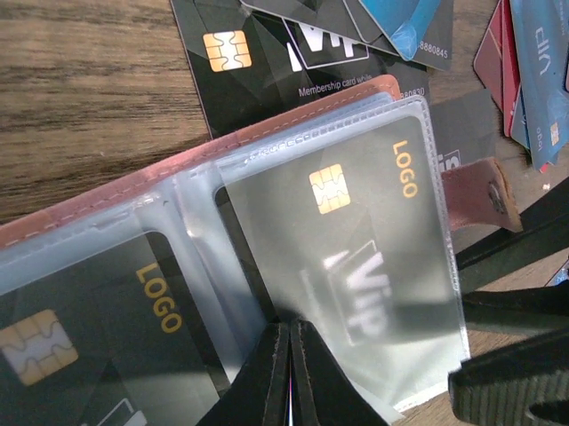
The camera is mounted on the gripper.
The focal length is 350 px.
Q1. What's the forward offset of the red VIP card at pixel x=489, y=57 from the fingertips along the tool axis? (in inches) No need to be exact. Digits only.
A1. 3

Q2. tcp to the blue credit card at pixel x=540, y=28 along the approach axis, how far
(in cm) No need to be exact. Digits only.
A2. 11

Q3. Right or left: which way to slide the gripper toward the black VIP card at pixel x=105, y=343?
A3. left

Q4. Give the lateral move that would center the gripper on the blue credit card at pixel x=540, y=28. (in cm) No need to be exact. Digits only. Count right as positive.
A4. 12

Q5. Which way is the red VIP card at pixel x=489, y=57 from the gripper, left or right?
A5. right

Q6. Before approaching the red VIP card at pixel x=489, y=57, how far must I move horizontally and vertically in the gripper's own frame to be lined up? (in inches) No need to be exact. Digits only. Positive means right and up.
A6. [3, 3]

